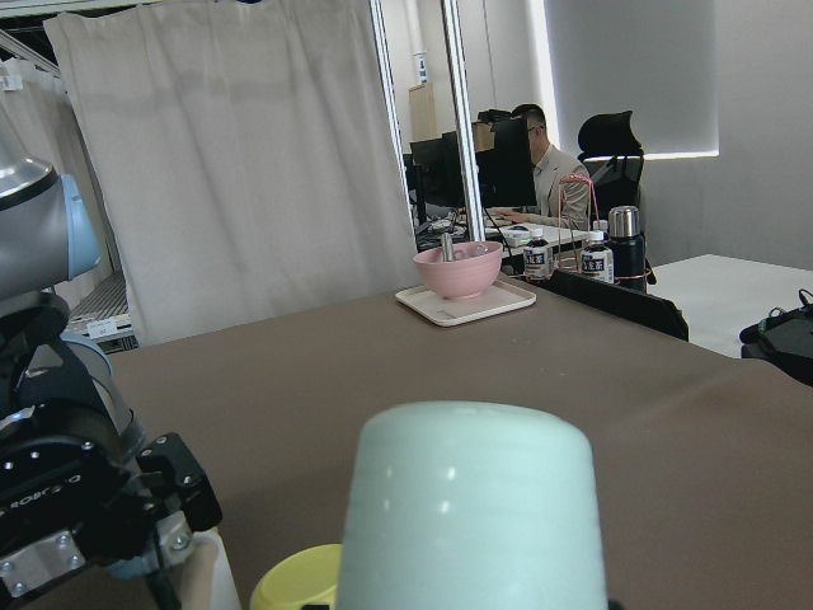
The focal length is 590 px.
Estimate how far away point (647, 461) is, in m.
0.591
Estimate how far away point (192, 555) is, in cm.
27.7
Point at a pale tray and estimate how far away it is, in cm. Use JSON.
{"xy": [501, 298], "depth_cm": 121.6}
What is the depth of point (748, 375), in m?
0.728
